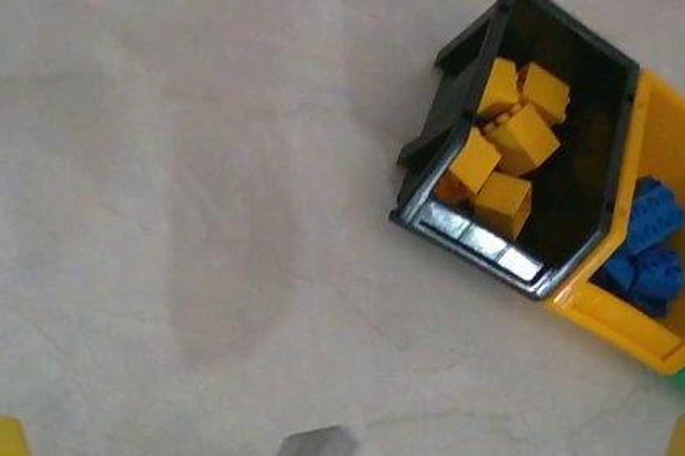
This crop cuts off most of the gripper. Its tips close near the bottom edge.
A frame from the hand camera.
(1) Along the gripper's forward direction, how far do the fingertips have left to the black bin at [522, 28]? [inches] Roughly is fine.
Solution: 15 in
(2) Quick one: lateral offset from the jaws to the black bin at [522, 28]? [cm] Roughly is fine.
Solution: 13 cm right
